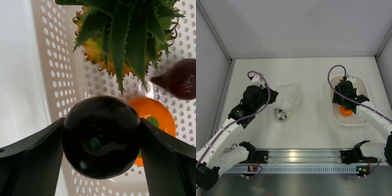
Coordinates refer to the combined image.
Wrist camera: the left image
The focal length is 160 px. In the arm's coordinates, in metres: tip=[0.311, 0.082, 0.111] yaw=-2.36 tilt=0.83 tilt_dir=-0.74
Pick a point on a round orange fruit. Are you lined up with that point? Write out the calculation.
Round orange fruit: at (157, 118)
Going straight down, the gripper lands at: (102, 121)
Offset right in the picture ≈ 0.062 m
Offset up in the picture ≈ -0.003 m
Picture right, in the arm's axes = (cos(yaw), sin(yaw)) = (cos(-2.36), sin(-2.36)) = (-0.710, -0.704)
Picture up, in the arm's axes = (-sin(yaw), cos(yaw)) = (0.704, -0.710)
Move = offset right × picture right + offset up × picture up = 0.062 × (-0.710, -0.704) + (-0.003) × (0.704, -0.710) = (-0.046, -0.042) m
Target = tip + move = (0.311, 0.082) + (-0.046, -0.042) = (0.265, 0.040) m
Distance to move = √((-0.046)² + (-0.042)²) = 0.062 m
Lined up (within 0.02 m)? 0.062 ≥ 0.02, so no
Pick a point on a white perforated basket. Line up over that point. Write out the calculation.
White perforated basket: at (53, 61)
Going straight down, the gripper lands at: (102, 121)
Offset right in the picture ≈ -0.057 m
Offset up in the picture ≈ 0.061 m
Picture right, in the arm's axes = (cos(yaw), sin(yaw)) = (cos(-2.36), sin(-2.36)) = (-0.710, -0.704)
Picture up, in the arm's axes = (-sin(yaw), cos(yaw)) = (0.704, -0.710)
Move = offset right × picture right + offset up × picture up = -0.057 × (-0.710, -0.704) + 0.061 × (0.704, -0.710) = (0.083, -0.003) m
Target = tip + move = (0.311, 0.082) + (0.083, -0.003) = (0.394, 0.079) m
Distance to move = √(0.083² + (-0.003)²) = 0.083 m
Already lined up (within 0.02 m)? 0.083 ≥ 0.02, so no
